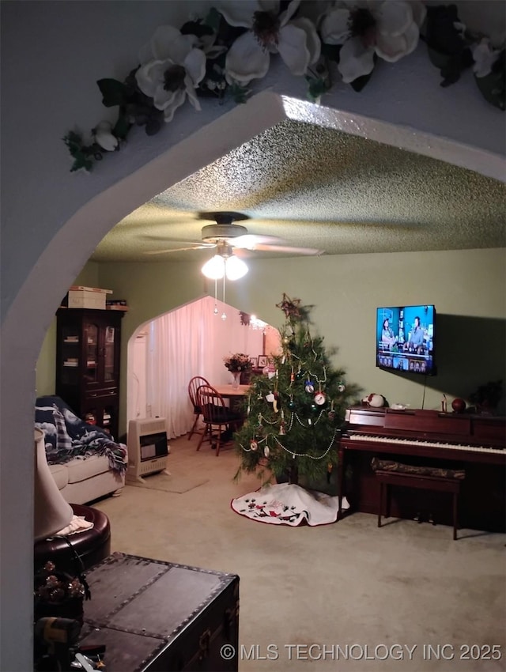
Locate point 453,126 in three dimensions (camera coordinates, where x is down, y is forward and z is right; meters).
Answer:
(-0.31, 0.80, 0.30)

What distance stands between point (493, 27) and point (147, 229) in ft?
10.9

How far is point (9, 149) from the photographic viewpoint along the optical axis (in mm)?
1106

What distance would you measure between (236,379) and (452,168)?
5.67 meters

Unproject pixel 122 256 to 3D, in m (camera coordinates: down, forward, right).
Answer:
(-0.80, 5.50, -1.32)

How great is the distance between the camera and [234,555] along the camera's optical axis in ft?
12.5

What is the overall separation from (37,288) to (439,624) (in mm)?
2908

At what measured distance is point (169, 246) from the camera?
477 cm

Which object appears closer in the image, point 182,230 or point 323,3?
point 323,3

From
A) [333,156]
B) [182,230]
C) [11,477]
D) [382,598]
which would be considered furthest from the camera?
[182,230]

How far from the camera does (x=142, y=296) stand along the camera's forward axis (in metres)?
6.00

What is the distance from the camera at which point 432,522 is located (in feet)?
14.8

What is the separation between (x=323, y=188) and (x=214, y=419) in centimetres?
453

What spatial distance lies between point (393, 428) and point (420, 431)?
21 centimetres

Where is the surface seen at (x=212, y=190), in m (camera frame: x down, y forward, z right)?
(-0.76, 2.82, -0.21)

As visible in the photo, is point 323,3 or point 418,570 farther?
point 418,570

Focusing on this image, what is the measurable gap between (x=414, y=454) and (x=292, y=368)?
4.11 feet

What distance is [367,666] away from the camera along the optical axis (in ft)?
8.66

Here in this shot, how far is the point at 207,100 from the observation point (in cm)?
94

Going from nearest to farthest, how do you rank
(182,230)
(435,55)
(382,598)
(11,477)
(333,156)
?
(435,55)
(11,477)
(333,156)
(382,598)
(182,230)

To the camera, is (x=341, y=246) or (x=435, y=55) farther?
(x=341, y=246)

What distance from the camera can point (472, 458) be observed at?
13.6ft

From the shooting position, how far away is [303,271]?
17.4 ft
